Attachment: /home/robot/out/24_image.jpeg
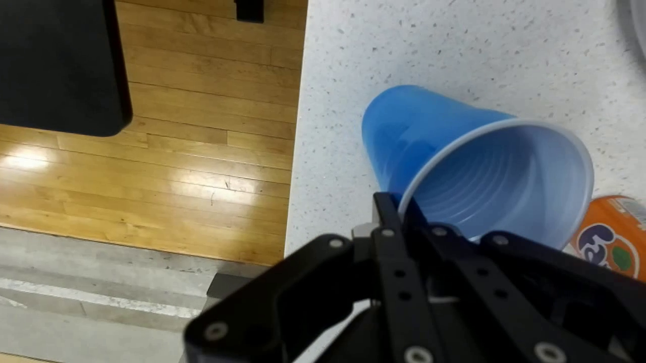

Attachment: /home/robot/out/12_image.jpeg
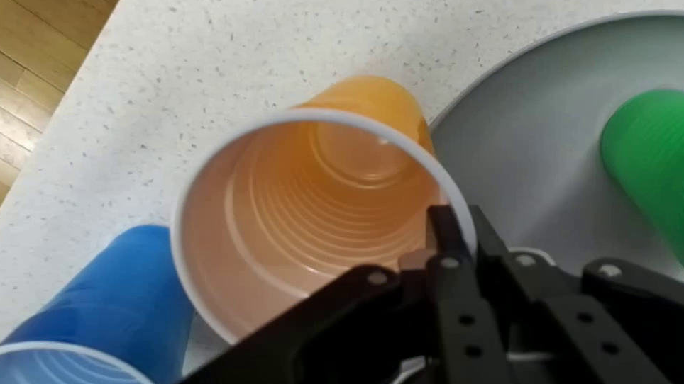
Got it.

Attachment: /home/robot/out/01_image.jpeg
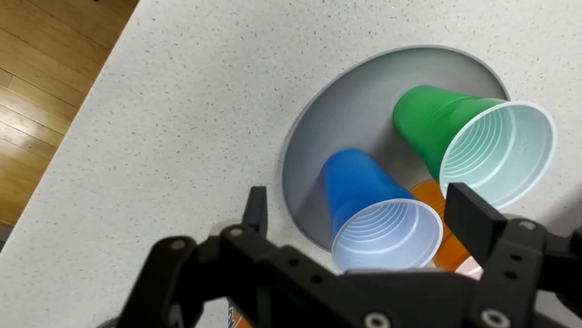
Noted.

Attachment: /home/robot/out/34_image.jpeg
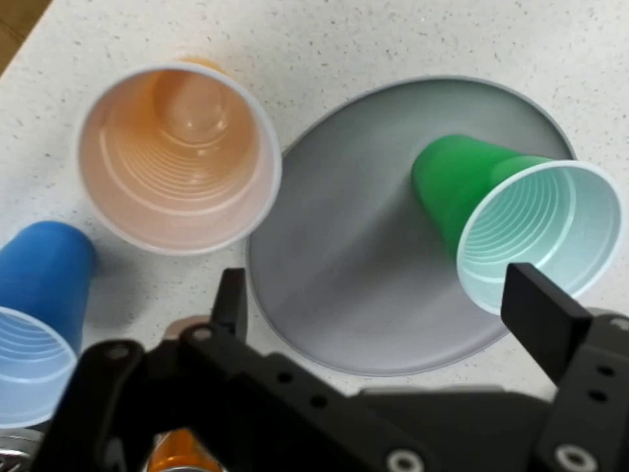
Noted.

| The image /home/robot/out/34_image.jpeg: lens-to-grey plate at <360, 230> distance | 378 millimeters. |
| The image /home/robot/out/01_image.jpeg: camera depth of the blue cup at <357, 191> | 277 millimeters. |
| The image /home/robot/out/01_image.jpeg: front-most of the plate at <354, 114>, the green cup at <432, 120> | The green cup. |
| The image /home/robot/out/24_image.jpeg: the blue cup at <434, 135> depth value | 156 millimeters. |
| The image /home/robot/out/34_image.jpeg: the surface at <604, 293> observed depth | 456 millimeters. |
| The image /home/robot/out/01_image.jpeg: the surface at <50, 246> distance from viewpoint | 358 millimeters. |
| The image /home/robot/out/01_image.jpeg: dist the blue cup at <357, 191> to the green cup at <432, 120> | 84 millimeters. |
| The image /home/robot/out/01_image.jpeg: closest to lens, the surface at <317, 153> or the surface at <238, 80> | The surface at <238, 80>. |
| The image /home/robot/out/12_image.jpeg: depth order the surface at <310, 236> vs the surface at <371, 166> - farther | The surface at <371, 166>. |
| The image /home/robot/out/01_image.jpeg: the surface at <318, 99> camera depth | 319 millimeters. |
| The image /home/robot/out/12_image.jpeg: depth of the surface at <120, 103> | 286 millimeters. |
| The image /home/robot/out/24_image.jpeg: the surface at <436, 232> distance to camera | 127 millimeters. |
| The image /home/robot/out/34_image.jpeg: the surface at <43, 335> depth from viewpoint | 314 millimeters. |
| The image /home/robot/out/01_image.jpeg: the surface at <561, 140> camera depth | 407 millimeters. |
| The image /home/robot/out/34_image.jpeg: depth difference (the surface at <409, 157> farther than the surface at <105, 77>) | 57 millimeters. |
